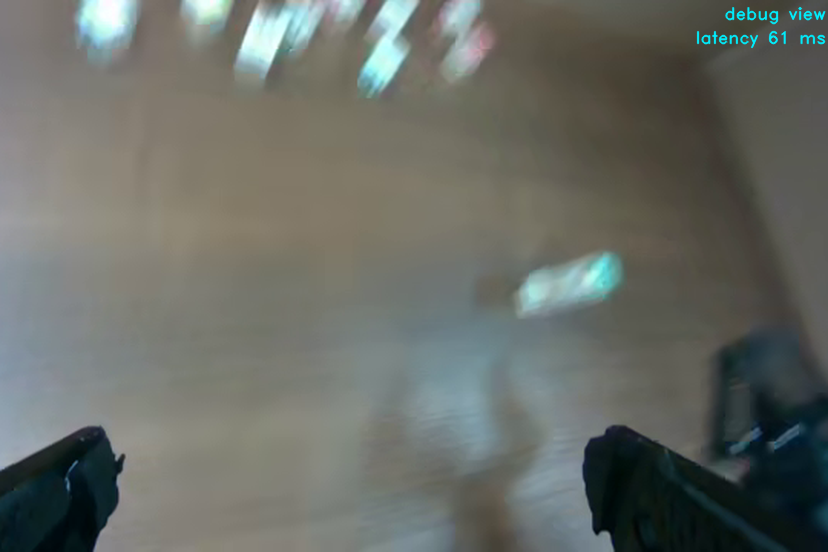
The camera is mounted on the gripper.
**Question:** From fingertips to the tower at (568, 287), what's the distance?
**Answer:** 42.6 centimetres.

